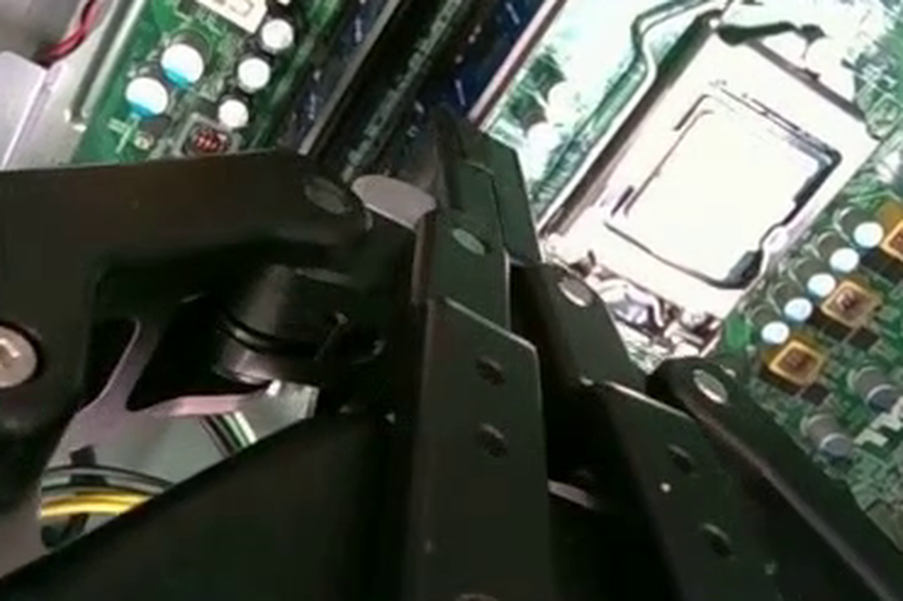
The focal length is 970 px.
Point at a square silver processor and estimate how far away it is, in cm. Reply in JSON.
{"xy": [746, 147], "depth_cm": 19.4}
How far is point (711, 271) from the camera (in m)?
0.207
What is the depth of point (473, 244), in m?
0.124
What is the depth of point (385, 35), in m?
0.183
